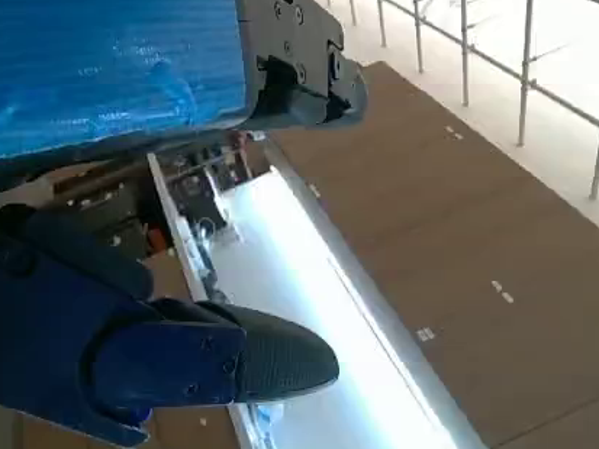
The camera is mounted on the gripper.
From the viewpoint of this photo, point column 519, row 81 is 349 cm away.
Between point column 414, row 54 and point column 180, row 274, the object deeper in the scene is point column 414, row 54.
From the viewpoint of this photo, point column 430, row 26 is 390 cm away.
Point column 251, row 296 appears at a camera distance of 277 cm.
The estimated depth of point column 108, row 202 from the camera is 313 cm.
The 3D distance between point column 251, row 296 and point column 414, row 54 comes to 230 cm.
